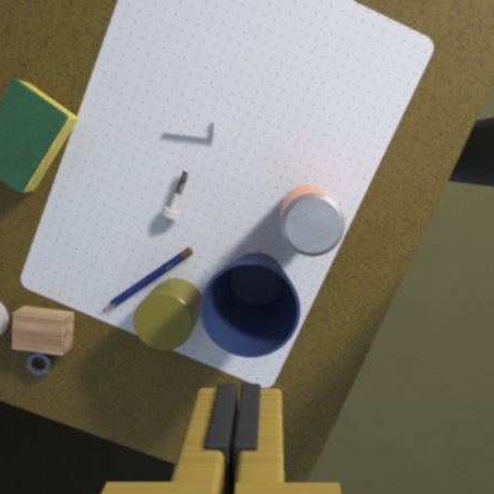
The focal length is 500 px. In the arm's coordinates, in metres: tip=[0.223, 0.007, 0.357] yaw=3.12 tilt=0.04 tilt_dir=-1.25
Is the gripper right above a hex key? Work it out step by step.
Hex key: at (193, 137)
Where the gripper would land: (270, 233)
Offset right in the image ≈ -0.079 m
Offset up in the image ≈ 0.100 m
Image right, in the arm's axes = (cos(yaw), sin(yaw)) = (cos(3.12), sin(3.12)) = (-1.000, 0.022)
Image up, in the arm's axes = (-sin(yaw), cos(yaw)) = (-0.022, -1.000)
Move = offset right * image right + offset up * image up = -0.079 * (-1.000, 0.022) + 0.100 * (-0.022, -1.000) = (0.077, -0.102) m
Target = tip + move = (0.223, 0.007) + (0.077, -0.102) = (0.300, -0.095) m
Length of the move = sqrt(0.077^2 + (-0.102)^2) = 0.128 m
Lined up (within 0.02 m)? 0.128 >= 0.02, so no
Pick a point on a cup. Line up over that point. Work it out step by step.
Cup: at (250, 306)
Where the gripper would land: (270, 233)
Offset right in the image ≈ -0.021 m
Offset up in the image ≈ -0.080 m
Image right, in the arm's axes = (cos(yaw), sin(yaw)) = (cos(3.12), sin(3.12)) = (-1.000, 0.022)
Image up, in the arm's axes = (-sin(yaw), cos(yaw)) = (-0.022, -1.000)
Move = offset right * image right + offset up * image up = -0.021 * (-1.000, 0.022) + (-0.080) * (-0.022, -1.000) = (0.023, 0.080) m
Target = tip + move = (0.223, 0.007) + (0.023, 0.080) = (0.246, 0.087) m
Length of the move = sqrt(0.023^2 + 0.080^2) = 0.083 m
Lined up to begin with (within 0.02 m)? 0.083 >= 0.02, so no
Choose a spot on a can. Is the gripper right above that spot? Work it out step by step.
Can: at (311, 221)
Where the gripper would land: (270, 233)
Offset right in the image ≈ 0.036 m
Offset up in the image ≈ 0.029 m
Image right, in the arm's axes = (cos(yaw), sin(yaw)) = (cos(3.12), sin(3.12)) = (-1.000, 0.022)
Image up, in the arm's axes = (-sin(yaw), cos(yaw)) = (-0.022, -1.000)
Move = offset right * image right + offset up * image up = 0.036 * (-1.000, 0.022) + 0.029 * (-0.022, -1.000) = (-0.037, -0.028) m
Target = tip + move = (0.223, 0.007) + (-0.037, -0.028) = (0.186, -0.021) m
Length of the move = sqrt((-0.037)^2 + (-0.028)^2) = 0.046 m
Lined up (within 0.02 m)? 0.046 >= 0.02, so no
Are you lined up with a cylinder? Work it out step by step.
Cylinder: at (168, 314)
Where the gripper would land: (270, 233)
Offset right in the image ≈ -0.098 m
Offset up in the image ≈ -0.073 m
Image right, in the arm's axes = (cos(yaw), sin(yaw)) = (cos(3.12), sin(3.12)) = (-1.000, 0.022)
Image up, in the arm's axes = (-sin(yaw), cos(yaw)) = (-0.022, -1.000)
Move = offset right * image right + offset up * image up = -0.098 * (-1.000, 0.022) + (-0.073) * (-0.022, -1.000) = (0.100, 0.071) m
Target = tip + move = (0.223, 0.007) + (0.100, 0.071) = (0.323, 0.078) m
Length of the move = sqrt(0.100^2 + 0.071^2) = 0.123 m
Lined up (within 0.02 m)? 0.123 >= 0.02, so no
